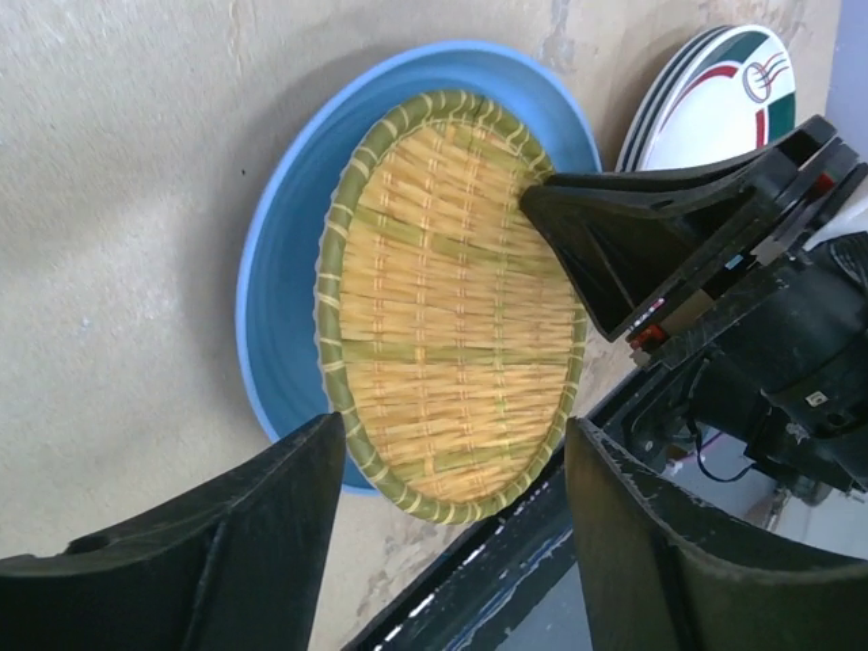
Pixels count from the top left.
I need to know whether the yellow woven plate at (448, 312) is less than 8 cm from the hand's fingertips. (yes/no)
no
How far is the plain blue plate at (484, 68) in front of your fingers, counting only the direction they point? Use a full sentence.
Along the tool axis, the plain blue plate at (484, 68) sits beyond the tool tip by 14.9 cm.
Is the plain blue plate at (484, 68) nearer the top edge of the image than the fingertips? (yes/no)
Yes.
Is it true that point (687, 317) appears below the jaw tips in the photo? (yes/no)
No.
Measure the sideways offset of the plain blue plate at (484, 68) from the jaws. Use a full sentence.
The lateral offset of the plain blue plate at (484, 68) from the gripper fingertips is 0.8 cm right.
